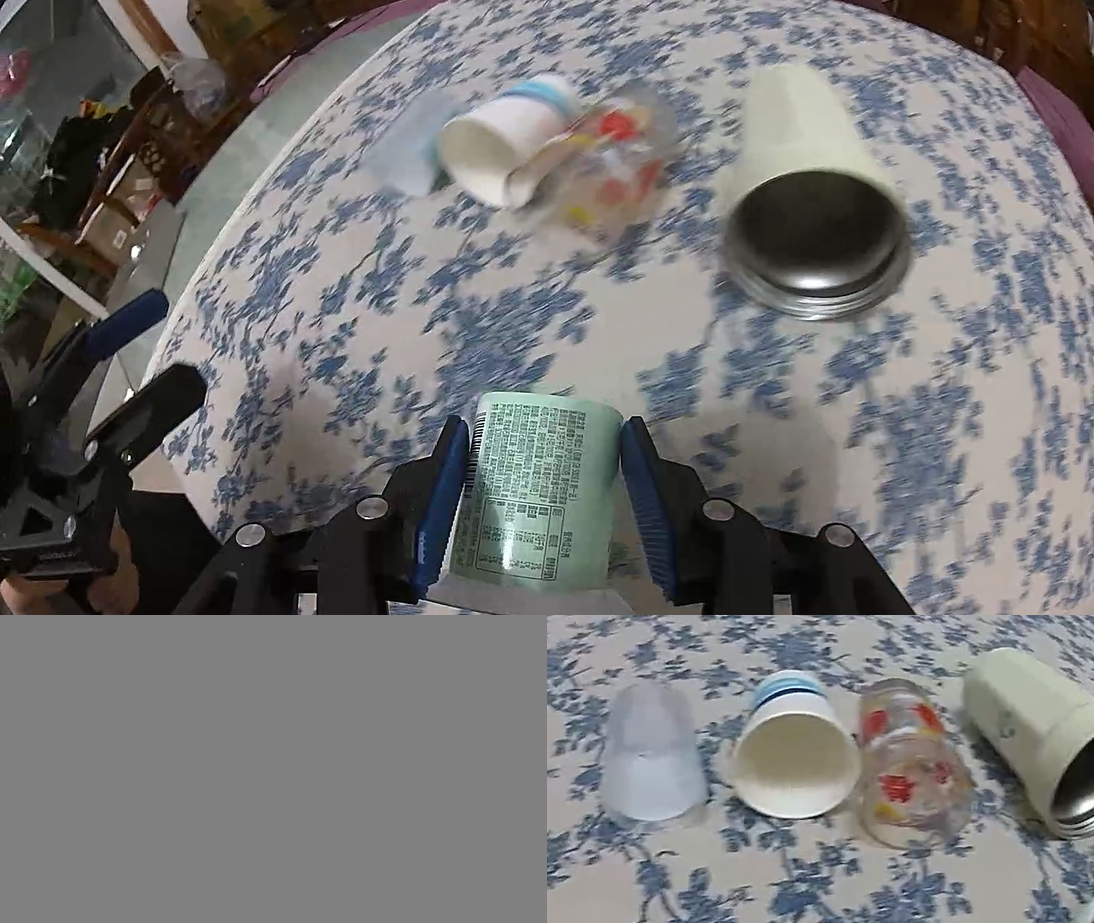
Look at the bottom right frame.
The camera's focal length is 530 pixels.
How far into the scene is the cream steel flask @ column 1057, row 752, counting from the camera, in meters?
0.275 m from the camera.

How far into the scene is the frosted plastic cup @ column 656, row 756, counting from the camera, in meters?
0.286 m from the camera.

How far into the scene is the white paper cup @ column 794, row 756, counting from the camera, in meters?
0.294 m from the camera.

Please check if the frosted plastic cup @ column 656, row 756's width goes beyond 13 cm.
No.

